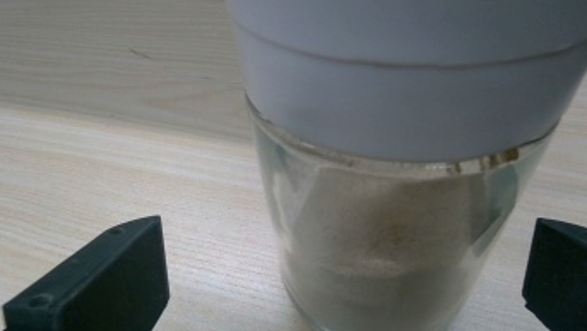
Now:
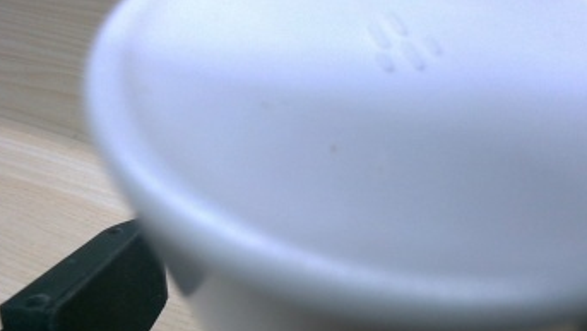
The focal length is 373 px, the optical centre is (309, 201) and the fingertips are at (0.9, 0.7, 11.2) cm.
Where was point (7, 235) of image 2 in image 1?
[50, 198]
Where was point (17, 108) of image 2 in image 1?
[60, 100]
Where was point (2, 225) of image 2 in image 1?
[45, 190]
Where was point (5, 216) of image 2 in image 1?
[49, 183]
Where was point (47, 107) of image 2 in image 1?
[87, 97]
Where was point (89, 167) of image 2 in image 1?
[126, 138]
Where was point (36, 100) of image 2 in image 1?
[77, 92]
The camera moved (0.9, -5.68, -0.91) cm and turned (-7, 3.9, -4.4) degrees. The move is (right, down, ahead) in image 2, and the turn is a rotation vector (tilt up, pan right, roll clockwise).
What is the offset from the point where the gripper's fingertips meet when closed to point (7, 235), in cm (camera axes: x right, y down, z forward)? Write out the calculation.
Same point in image 1: (50, 198)
Lens distortion: small
With the camera's turn undone = (50, 198) rotated by (7, -3.9, 4.4) degrees = (10, 129)
Disparity in y = 129 - 235 = -106 px
Pixels from centre = 129 - 201 = -72 px
Depth = (focal length × move down - pixels from centre × move ahead) / disparity = (373 × (-5.68) - (-72) × (-0.91)) / (-106) = (-2118.64 - 65.52) / (-106) = -2184.16 / (-106) = 20.6 cm
Right of the camera = (x - centre x) × depth / focal length = (7 - 309) × 20.6 / 373 = -16.7 cm
Down from the camera = (y - centre y) × depth / focal length = (235 - 201) × 20.6 / 373 = 1.9 cm
From the fingertips = (right, down, depth) - fingertips = (-16.7, 1.9, 20.6) - (0.9, 0.7, 11.2) = (-17.6, 1.2, 9.4) cm
Would the fingertips close on that exact spot? no
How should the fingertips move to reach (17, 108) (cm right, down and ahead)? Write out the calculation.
Same point in image 1: (60, 100)
Lens distortion: small
With the camera's turn undone = (60, 100) rotated by (7, -3.9, 4.4) degrees = (20, 20)
Disparity in y = 20 - 108 = -88 px
Pixels from centre = 20 - 201 = -181 px
Depth = (focal length × move down - pixels from centre × move ahead) / disparity = (373 × (-5.68) - (-181) × (-0.91)) / (-88) = (-2118.64 - 164.71) / (-88) = -2283.35 / (-88) = 25.9 cm
Right of the camera = (x - centre x) × depth / focal length = (17 - 309) × 25.9 / 373 = -20.3 cm
Down from the camera = (y - centre y) × depth / focal length = (108 - 201) × 25.9 / 373 = -6.5 cm
From the fingertips = (right, down, depth) - fingertips = (-20.3, -6.5, 25.9) - (0.9, 0.7, 11.2) = (-21.2, -7.2, 14.7) cm
Would the fingertips close on that exact spot? no
